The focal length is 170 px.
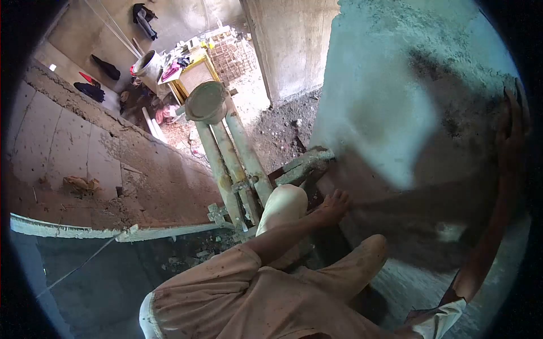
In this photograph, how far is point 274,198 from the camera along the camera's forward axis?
52.9 centimetres

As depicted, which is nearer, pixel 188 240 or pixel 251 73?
pixel 188 240

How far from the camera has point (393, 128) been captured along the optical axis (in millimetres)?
373

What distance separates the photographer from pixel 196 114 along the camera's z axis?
82.6cm

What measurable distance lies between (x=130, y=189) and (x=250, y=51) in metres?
2.848

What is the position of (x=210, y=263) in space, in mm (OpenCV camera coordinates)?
(-99, 147, 243)

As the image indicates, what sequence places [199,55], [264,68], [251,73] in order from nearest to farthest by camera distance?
[264,68], [199,55], [251,73]

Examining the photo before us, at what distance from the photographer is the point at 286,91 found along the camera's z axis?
2.140 metres

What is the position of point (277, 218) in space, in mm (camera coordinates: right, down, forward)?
(18, 136, 505)

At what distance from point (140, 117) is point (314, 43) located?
3.772 meters

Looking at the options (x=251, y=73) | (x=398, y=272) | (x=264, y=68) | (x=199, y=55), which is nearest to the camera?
(x=398, y=272)

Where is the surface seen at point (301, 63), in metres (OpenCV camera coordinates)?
(0.355, -1.295, 1.743)

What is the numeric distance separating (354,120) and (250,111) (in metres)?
2.183

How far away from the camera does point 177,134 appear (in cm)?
255.1

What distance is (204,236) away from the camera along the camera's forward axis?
86.23 inches

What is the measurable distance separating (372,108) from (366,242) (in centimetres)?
44.5

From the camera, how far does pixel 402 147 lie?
375 mm

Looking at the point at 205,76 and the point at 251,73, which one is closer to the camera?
the point at 205,76

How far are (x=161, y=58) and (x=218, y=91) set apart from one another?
2849 millimetres

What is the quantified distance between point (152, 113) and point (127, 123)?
111.38 inches

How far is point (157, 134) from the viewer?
2527 mm

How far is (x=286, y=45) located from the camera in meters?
1.368
